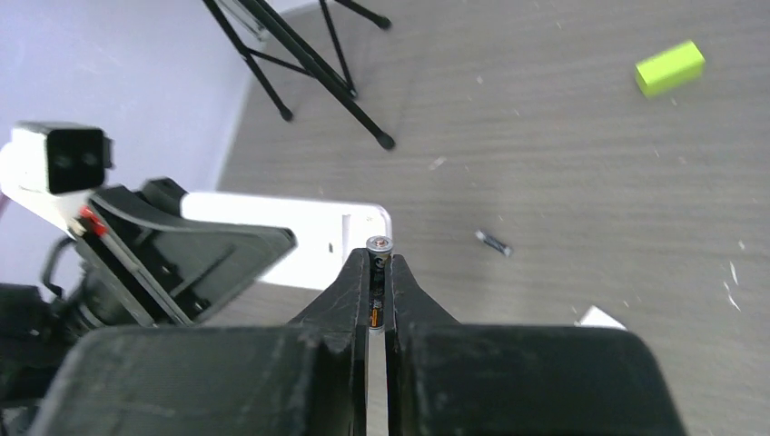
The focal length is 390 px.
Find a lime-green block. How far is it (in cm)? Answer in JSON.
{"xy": [672, 67], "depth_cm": 37.8}
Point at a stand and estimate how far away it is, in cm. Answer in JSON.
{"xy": [313, 68], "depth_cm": 46.3}
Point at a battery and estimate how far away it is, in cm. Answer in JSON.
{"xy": [383, 250], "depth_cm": 13.6}
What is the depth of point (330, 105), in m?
0.641
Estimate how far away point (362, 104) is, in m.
0.604
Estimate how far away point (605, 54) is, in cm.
44.1
